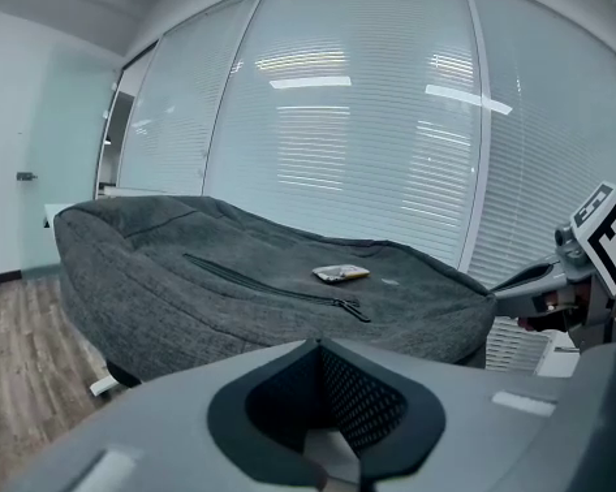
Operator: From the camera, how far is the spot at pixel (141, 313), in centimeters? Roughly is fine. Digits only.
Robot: 8
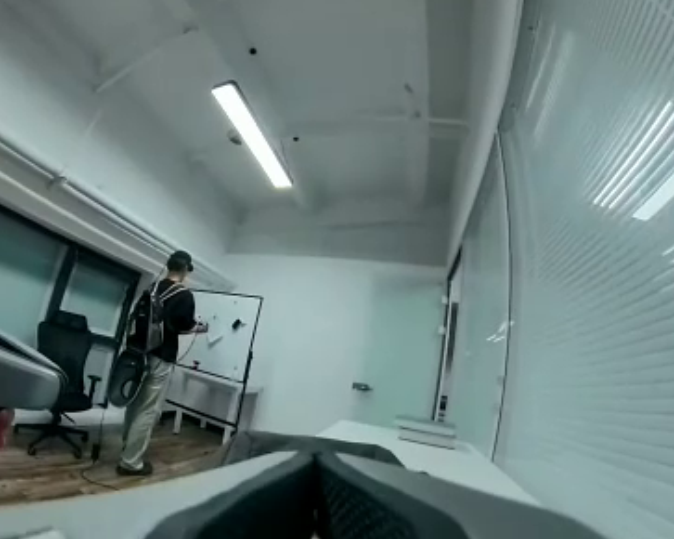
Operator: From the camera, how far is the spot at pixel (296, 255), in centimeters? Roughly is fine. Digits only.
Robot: 395
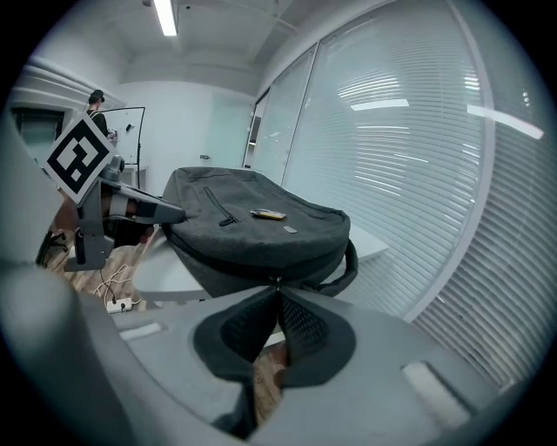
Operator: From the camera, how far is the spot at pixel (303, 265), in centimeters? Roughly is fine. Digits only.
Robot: 13
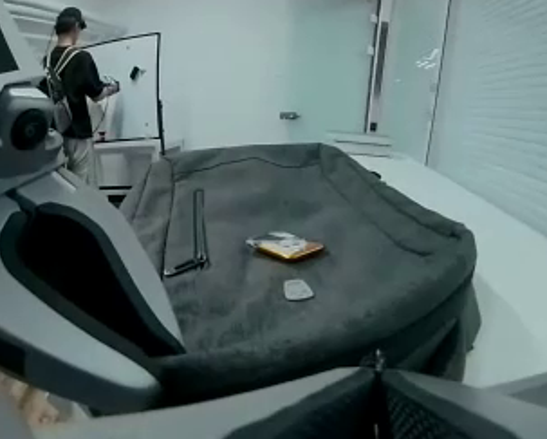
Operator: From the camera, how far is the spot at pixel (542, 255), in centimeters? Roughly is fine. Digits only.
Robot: 25
